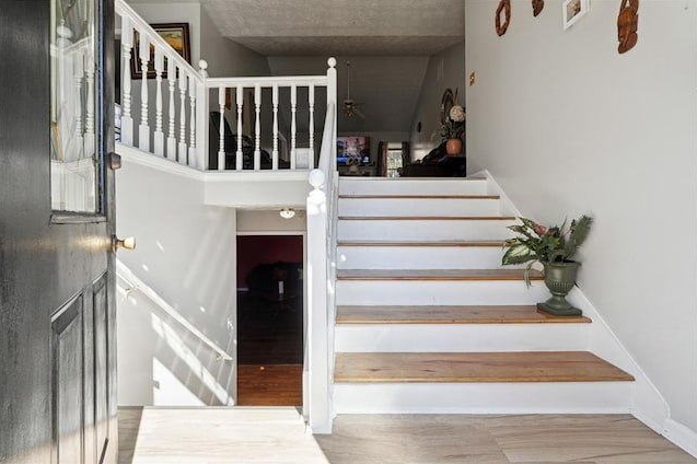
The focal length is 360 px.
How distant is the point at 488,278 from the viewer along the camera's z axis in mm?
2009

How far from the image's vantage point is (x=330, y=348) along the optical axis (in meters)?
1.55

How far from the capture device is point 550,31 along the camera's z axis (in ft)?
7.20

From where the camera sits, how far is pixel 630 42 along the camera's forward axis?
1.55 m

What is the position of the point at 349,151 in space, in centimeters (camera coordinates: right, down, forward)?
(3, -211, 955)

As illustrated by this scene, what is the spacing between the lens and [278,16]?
4.48 meters

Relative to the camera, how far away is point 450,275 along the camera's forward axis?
2.07 meters

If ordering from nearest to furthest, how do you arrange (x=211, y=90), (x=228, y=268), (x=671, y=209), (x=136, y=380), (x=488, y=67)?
(x=671, y=209)
(x=136, y=380)
(x=488, y=67)
(x=228, y=268)
(x=211, y=90)

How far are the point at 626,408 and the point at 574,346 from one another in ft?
1.04

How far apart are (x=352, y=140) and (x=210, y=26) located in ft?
18.2

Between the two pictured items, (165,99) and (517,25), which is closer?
(517,25)

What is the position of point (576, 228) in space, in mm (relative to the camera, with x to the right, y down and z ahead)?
(1129, -19, 1810)

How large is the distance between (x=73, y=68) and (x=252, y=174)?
2.37m

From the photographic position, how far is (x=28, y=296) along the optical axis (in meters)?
0.55

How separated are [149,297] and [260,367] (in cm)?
368

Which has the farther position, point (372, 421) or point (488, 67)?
point (488, 67)

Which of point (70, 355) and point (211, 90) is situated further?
point (211, 90)

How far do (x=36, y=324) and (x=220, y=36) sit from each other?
4970mm

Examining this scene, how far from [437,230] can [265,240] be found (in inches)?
250

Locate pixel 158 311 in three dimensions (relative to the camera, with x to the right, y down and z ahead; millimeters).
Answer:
(-1227, 511, 2348)

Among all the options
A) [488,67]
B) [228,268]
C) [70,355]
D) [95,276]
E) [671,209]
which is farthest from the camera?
[228,268]

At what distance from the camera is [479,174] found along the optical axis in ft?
10.8

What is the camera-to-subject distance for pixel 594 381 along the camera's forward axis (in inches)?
58.9
